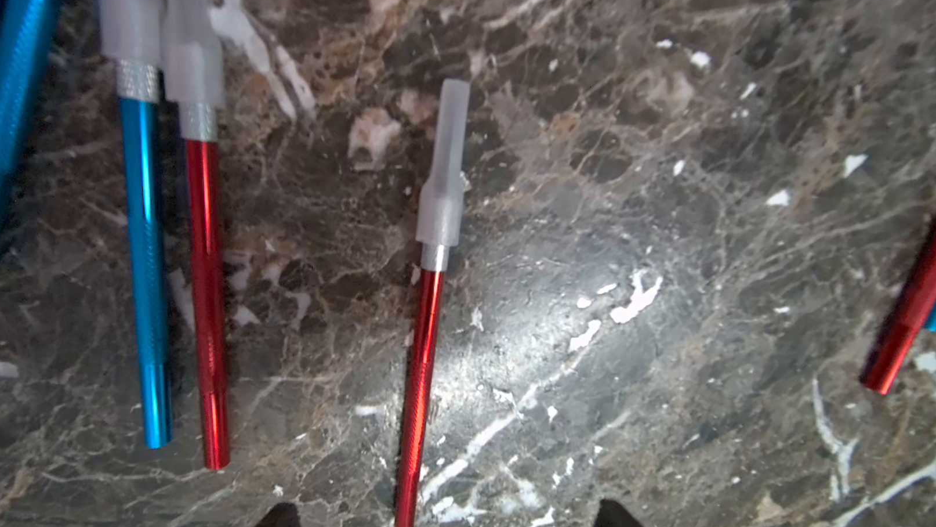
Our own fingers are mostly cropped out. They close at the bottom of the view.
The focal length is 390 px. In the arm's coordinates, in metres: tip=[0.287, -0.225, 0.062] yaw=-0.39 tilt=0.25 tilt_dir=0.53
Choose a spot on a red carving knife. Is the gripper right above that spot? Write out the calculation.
Red carving knife: pixel (420, 386)
Going straight down, the gripper lands at: (426, 426)
Error right in the image: about -0.003 m
Error up in the image: about 0.015 m
Image right, in the arm's axes = (cos(yaw), sin(yaw)) = (cos(-0.39), sin(-0.39)) = (0.925, -0.380)
Image up, in the arm's axes = (-sin(yaw), cos(yaw)) = (0.380, 0.925)
Move = error right * image right + error up * image up = -0.003 * (0.925, -0.380) + 0.015 * (0.380, 0.925) = (0.003, 0.015) m
Goal = tip + move = (0.287, -0.225) + (0.003, 0.015) = (0.290, -0.210) m
Length of the move = sqrt(0.003^2 + 0.015^2) = 0.015 m
Lined up (within 0.02 m)? 0.015 < 0.02, so yes
